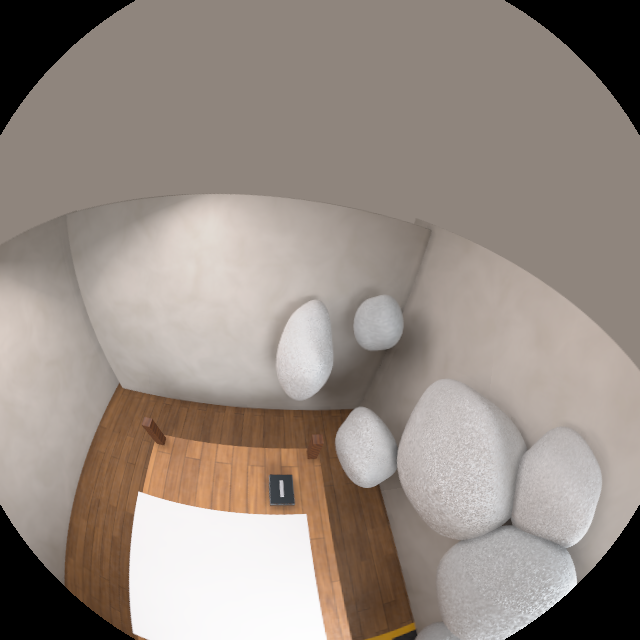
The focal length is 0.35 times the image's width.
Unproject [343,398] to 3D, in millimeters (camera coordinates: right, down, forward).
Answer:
(286, 955, 2585)

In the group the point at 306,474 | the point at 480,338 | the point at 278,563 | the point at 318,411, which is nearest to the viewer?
the point at 278,563

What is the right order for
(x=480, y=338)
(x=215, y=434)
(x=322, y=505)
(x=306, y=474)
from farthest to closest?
(x=215, y=434) > (x=306, y=474) > (x=322, y=505) > (x=480, y=338)

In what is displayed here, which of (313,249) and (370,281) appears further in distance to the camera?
(370,281)

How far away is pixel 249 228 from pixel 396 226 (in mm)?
1065

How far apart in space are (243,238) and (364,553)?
290.6cm

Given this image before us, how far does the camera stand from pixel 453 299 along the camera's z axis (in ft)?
4.317

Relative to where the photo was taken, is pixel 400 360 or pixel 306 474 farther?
pixel 400 360

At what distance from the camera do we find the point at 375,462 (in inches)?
46.96

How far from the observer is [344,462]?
1359 millimetres

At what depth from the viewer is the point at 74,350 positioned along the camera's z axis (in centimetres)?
130.6

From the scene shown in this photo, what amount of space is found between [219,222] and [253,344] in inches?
43.04

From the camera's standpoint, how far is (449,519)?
0.586m

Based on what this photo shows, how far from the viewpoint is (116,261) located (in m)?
1.285

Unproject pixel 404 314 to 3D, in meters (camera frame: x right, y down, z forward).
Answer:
(0.771, -0.050, 1.931)

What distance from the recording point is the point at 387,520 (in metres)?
1.526

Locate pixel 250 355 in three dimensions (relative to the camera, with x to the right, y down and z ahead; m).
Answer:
(-0.657, 0.336, 2.018)

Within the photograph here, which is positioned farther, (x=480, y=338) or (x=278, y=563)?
(x=480, y=338)

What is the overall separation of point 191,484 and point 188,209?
1.896m

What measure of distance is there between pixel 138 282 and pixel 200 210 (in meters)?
0.863

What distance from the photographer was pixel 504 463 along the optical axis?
529 mm

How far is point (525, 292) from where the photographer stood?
0.762 m

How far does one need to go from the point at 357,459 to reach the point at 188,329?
173.5 cm
